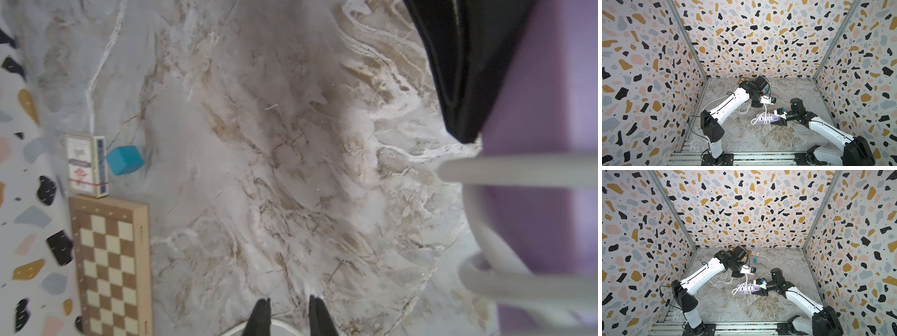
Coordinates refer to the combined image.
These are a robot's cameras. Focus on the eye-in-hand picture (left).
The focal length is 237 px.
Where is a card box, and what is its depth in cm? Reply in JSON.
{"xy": [83, 166], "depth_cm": 35.6}
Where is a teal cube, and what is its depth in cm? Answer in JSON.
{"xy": [125, 160], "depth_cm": 32.6}
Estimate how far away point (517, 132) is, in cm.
6.4
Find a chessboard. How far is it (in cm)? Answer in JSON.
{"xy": [111, 277], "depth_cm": 36.6}
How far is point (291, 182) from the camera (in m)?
0.300
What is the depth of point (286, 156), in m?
0.296
